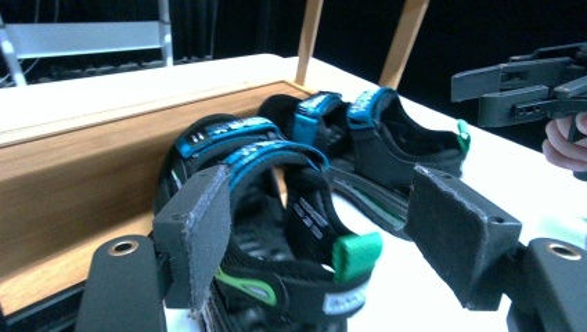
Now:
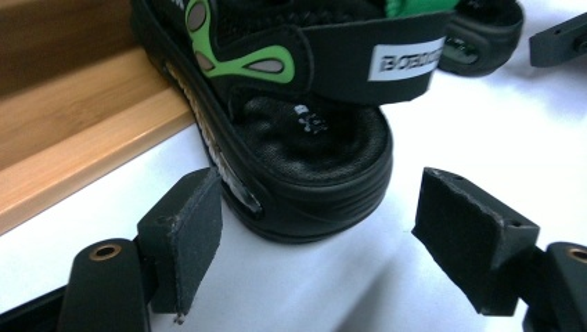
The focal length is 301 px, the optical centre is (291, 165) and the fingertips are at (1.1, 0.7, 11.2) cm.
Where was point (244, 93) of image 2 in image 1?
[240, 299]
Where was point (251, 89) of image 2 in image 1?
[245, 299]
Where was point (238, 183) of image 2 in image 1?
out of view
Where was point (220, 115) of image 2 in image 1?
[219, 305]
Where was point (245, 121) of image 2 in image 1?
[238, 311]
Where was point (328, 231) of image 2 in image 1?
out of view
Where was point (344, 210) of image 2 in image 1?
out of view
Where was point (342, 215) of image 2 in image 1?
out of view
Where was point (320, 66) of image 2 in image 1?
[292, 302]
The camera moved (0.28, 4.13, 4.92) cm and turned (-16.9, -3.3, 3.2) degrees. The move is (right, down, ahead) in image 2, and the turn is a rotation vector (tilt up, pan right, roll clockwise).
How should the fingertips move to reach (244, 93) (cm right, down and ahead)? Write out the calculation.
Same point in image 1: (240, 299)
Lens distortion: small
With the camera's turn undone = (240, 299) rotated by (16.9, 3.3, -3.2) degrees = (266, 204)
Parallax in y = 204 - 93 = 111 px
Pixels from centre = 204 - 165 = 39 px
Depth = (focal length · move down - pixels from centre · move ahead) / parallax = (301 · 4.13 - 39 · 4.92) / 111 = (1243.13 - 191.88) / 111 = 1051.25 / 111 = 9.5 cm
Right of the camera = (x - centre x) · depth / focal length = (244 - 291) · 9.5 / 301 = -1.5 cm
Down from the camera = (y - centre y) · depth / focal length = (93 - 165) · 9.5 / 301 = -2.3 cm
From the fingertips = (right, down, depth) - fingertips = (-1.5, -2.3, 9.5) - (1.1, 0.7, 11.2) = (-2.6, -3.0, -1.7) cm
Would the fingertips close on that exact spot? no
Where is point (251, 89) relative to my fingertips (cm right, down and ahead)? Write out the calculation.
Same point in image 1: (245, 299)
Lens distortion: small
With the camera's turn undone = (245, 299) rotated by (16.9, 3.3, -3.2) degrees = (270, 204)
Parallax in y = 204 - 89 = 115 px
Pixels from centre = 204 - 165 = 39 px
Depth = (focal length · move down - pixels from centre · move ahead) / parallax = (301 · 4.13 - 39 · 4.92) / 115 = (1243.13 - 191.88) / 115 = 1051.25 / 115 = 9.1 cm
Right of the camera = (x - centre x) · depth / focal length = (251 - 291) · 9.1 / 301 = -1.2 cm
Down from the camera = (y - centre y) · depth / focal length = (89 - 165) · 9.1 / 301 = -2.3 cm
From the fingertips = (right, down, depth) - fingertips = (-1.2, -2.3, 9.1) - (1.1, 0.7, 11.2) = (-2.3, -3.0, -2.1) cm
Would the fingertips close on that exact spot? no
